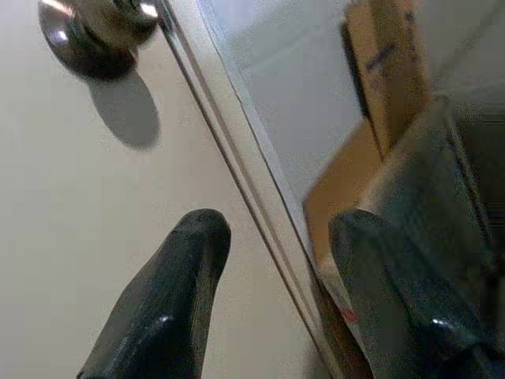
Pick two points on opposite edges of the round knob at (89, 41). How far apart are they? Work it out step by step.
True size ≈ 7.2 cm
Edges: (46, 41), (146, 41)
Size in pixels = 146 - 46 = 100 px
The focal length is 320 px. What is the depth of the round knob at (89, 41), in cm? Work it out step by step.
Depth = focal length · true size / size in pixels = 320 · 7.2 / 100 = 23.0 cm
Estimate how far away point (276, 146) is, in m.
0.416
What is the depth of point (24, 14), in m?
0.226
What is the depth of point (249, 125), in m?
0.383
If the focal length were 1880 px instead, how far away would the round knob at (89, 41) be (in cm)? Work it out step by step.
Depth = focal length · true size / size in pixels = 1880 · 7.2 / 100 = 135.4 cm
